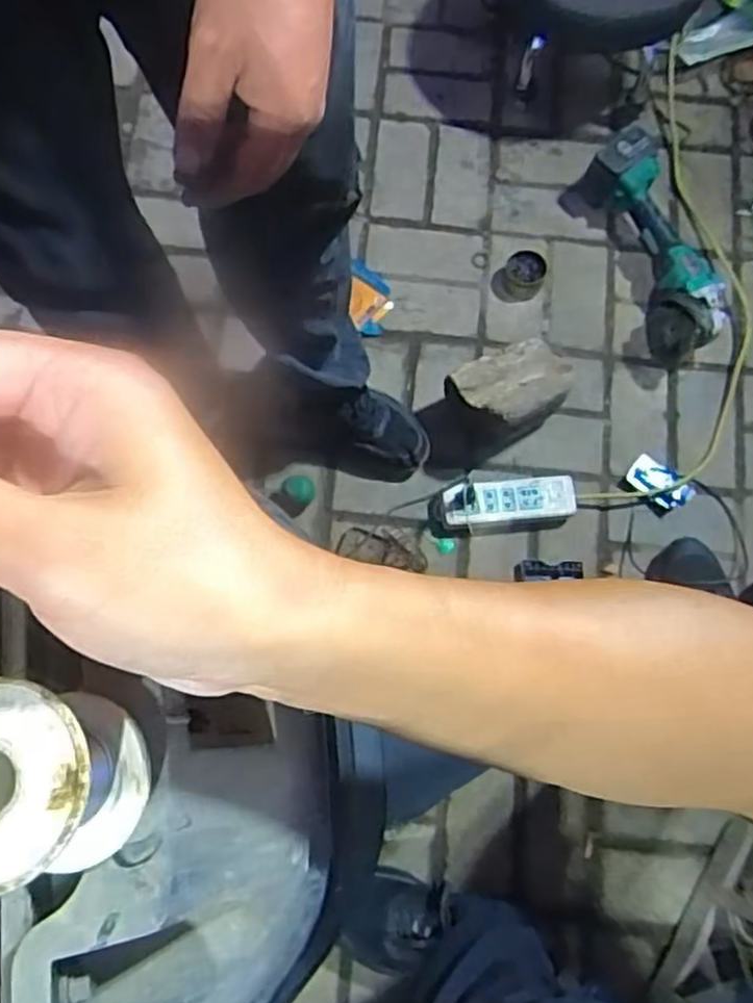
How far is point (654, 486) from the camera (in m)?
1.08
